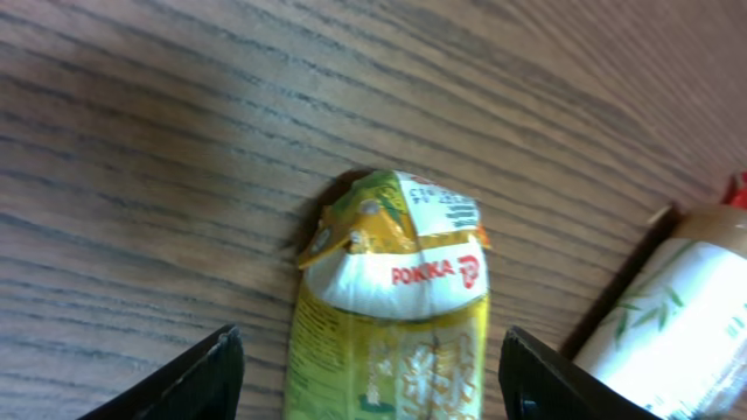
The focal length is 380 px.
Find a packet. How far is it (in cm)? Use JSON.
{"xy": [390, 328], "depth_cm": 10.1}
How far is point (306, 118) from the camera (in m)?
0.123
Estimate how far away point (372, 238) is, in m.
0.101
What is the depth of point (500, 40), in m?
0.148
